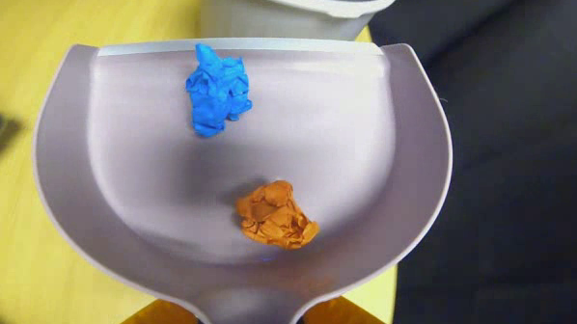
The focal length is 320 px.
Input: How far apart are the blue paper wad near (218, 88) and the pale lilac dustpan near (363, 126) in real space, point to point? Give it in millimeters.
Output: Roughly 86 mm.
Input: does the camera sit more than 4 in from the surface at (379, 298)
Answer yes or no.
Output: Yes.
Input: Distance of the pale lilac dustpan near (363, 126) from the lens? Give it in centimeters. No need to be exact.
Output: 18 cm or so.
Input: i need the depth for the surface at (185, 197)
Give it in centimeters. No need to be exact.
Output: Approximately 15 cm.
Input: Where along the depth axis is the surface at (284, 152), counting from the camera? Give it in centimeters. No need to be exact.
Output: It's 17 cm away.
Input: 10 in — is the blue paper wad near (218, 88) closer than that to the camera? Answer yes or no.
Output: Yes.
